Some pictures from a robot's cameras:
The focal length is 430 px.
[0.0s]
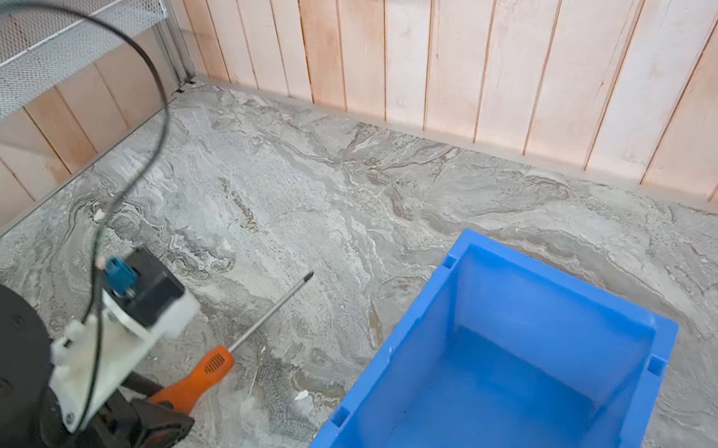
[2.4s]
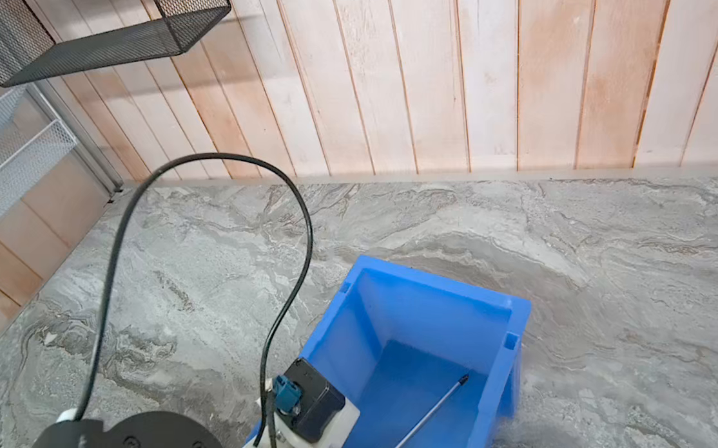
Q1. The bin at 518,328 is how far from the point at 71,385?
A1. 53.7 cm

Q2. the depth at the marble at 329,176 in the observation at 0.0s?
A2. 58.0 cm

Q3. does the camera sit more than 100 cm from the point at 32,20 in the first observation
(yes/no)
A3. no

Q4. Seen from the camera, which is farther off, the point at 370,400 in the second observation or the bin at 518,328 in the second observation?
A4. the point at 370,400 in the second observation

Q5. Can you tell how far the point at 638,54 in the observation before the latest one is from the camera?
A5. 46.3 cm

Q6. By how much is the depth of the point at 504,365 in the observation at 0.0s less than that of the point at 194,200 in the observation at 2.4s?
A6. 35.4 cm

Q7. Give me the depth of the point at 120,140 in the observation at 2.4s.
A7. 80.4 cm

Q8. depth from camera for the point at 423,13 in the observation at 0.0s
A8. 55.0 cm

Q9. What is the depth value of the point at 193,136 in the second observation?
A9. 74.3 cm

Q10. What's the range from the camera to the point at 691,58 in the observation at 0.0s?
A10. 44.2 cm

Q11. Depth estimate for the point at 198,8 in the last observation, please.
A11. 55.6 cm

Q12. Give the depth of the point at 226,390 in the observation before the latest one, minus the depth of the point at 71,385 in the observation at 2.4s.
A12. -13.3 cm

